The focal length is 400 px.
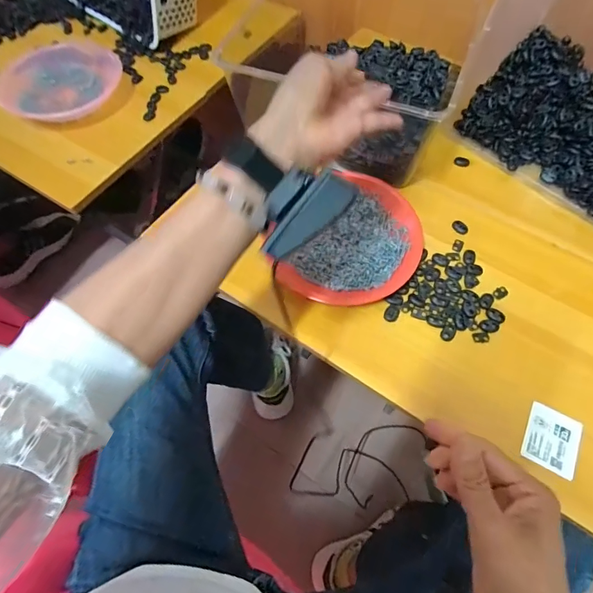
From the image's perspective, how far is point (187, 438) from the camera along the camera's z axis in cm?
50.0

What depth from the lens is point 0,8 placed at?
2.414 feet

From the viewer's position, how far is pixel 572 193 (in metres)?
0.52

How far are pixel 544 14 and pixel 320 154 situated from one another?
0.51m

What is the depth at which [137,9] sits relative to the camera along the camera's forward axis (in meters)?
0.67

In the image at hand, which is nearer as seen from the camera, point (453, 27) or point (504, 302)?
point (504, 302)

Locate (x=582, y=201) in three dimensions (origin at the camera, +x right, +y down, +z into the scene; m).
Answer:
(0.380, -0.127, 0.519)

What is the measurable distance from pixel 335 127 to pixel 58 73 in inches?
24.48

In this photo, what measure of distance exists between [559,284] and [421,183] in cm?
22.8

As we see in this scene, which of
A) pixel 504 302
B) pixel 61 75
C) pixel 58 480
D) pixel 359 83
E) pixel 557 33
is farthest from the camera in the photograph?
pixel 61 75

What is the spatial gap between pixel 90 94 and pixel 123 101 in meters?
0.08

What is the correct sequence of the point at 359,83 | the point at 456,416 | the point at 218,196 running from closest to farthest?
the point at 218,196 < the point at 359,83 < the point at 456,416

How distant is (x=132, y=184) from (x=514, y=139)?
2.492ft

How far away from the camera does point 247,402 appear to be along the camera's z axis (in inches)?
35.28

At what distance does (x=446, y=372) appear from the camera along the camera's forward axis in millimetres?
446

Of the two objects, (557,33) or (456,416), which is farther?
(557,33)

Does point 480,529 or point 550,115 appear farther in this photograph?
point 550,115

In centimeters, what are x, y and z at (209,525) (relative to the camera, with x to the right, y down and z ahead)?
(-10.3, 27.0, 49.3)

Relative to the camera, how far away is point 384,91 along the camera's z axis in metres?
0.36

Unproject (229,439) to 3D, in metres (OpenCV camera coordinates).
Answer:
(-0.145, 0.305, 0.879)

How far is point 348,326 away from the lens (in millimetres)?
463

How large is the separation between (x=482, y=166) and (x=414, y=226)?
174 mm

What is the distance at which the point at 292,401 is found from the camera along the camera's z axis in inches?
34.99
